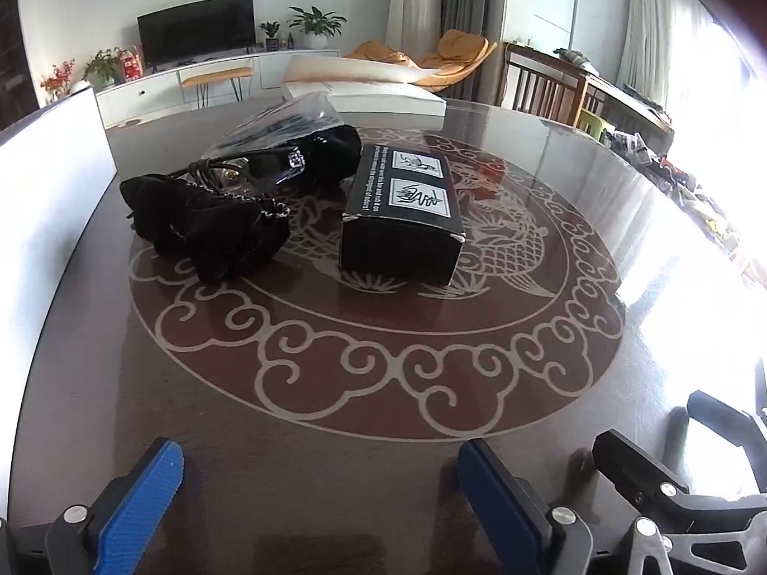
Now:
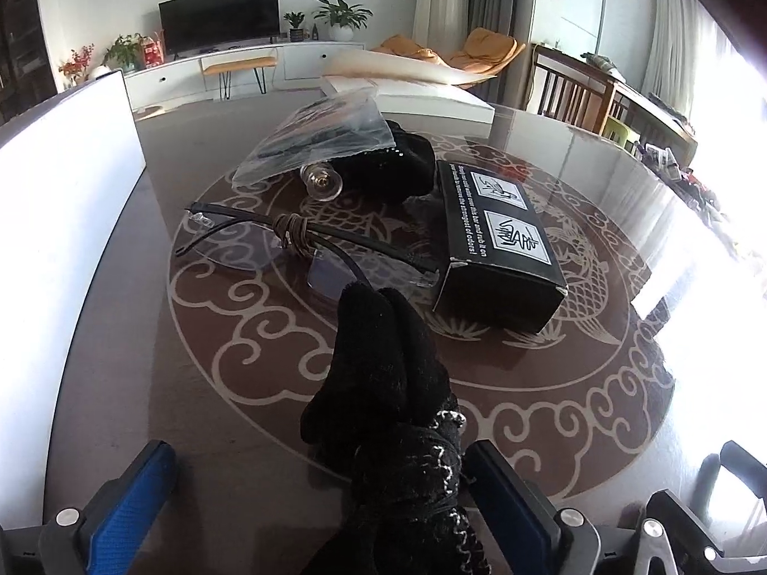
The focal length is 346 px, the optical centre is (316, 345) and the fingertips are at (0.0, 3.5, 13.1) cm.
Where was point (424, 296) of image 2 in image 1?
[341, 260]
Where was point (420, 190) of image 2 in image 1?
[348, 171]
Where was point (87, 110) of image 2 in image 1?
[60, 125]
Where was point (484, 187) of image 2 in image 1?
[401, 161]
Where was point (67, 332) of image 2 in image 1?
[32, 336]
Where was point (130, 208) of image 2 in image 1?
[100, 213]
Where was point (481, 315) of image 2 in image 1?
[393, 269]
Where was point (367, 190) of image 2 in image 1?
[302, 176]
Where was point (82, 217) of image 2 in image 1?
[50, 224]
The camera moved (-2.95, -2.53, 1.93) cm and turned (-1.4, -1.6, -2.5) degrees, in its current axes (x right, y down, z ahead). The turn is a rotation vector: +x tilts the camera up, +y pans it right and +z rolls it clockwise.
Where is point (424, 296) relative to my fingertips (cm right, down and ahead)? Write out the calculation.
In image 1: (341, 260)
Lens distortion: small
Without the rotation = (341, 260) rotated by (1.4, 1.6, 2.5) degrees = (355, 252)
Shift in x = 355 - 424 = -69 px
Pixels from centre = 355 - 316 = 39 px
Depth = (focal length * move right - pixels from centre * move ahead) / shift = (346 * (-2.95) - 39 * 1.93) / (-69) = (-1020.7 - 75.27) / (-69) = -1095.97 / (-69) = 15.9 cm
Right of the camera ~ 5.2 cm
Down from the camera ~ -2.3 cm
Offset = (right, down, depth) - fingertips = (5.2, -2.3, 15.9) - (0.0, 3.5, 13.1) = (5.2, -5.8, 2.8) cm
Between the fingers? no
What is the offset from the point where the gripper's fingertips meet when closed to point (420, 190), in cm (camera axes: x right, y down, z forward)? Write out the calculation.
In image 1: (348, 171)
Lens distortion: too large to triangulate
Depth ~ 17.3 cm
Right of the camera ~ 5.8 cm
Down from the camera ~ -8.7 cm
Offset = (right, down, depth) - fingertips = (5.8, -8.7, 17.3) - (0.0, 3.5, 13.1) = (5.8, -12.2, 4.2) cm
Between the fingers? no
